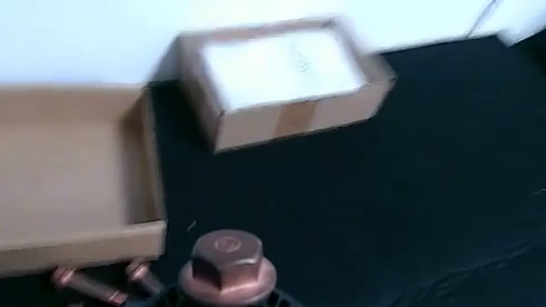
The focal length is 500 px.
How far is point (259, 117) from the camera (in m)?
0.450
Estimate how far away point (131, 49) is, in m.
0.464
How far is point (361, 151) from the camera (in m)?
0.492
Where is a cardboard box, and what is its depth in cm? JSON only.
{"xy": [46, 177], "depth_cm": 38.4}
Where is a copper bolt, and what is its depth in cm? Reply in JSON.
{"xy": [65, 277], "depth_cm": 34.8}
